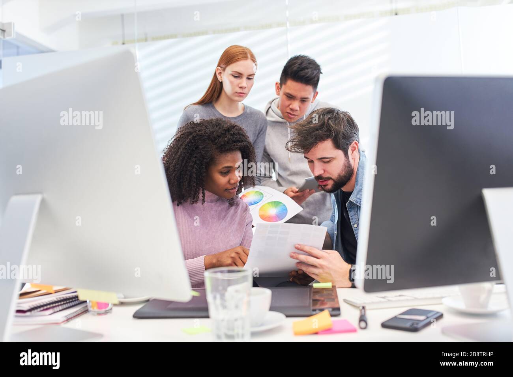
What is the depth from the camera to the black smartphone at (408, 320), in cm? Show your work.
Edge pixels: (380, 324), (442, 313)
Physical size parallel to the image plane ≈ 12.5 cm
Apparent size = √((442 - 380)² + (324 - 313)²) = 63 px
Focal length ≈ 430 px
Distance = focal length × physical size / apparent size = 430 × 12.5 / 63 = 85.3 cm
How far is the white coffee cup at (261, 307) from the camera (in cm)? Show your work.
Edge pixels: (259, 287), (259, 326)
Physical size parallel to the image plane ≈ 7.4 cm
Apparent size = 326 - 287 = 39 px
Distance = focal length × physical size / apparent size = 430 × 7.4 / 39 = 81.6 cm
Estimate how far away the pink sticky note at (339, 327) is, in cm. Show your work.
Edge pixels: (317, 333), (356, 330)
Physical size parallel to the image plane ≈ 7.6 cm
Apparent size = √((356 - 317)² + (333 - 330)²) = 39 px
Distance = focal length × physical size / apparent size = 430 × 7.6 / 39 = 83.8 cm
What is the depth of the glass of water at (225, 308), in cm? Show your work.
Edge pixels: (228, 267), (228, 341)
Physical size parallel to the image plane ≈ 12.4 cm
Apparent size = 341 - 267 = 74 px
Distance = focal length × physical size / apparent size = 430 × 12.4 / 74 = 72.1 cm
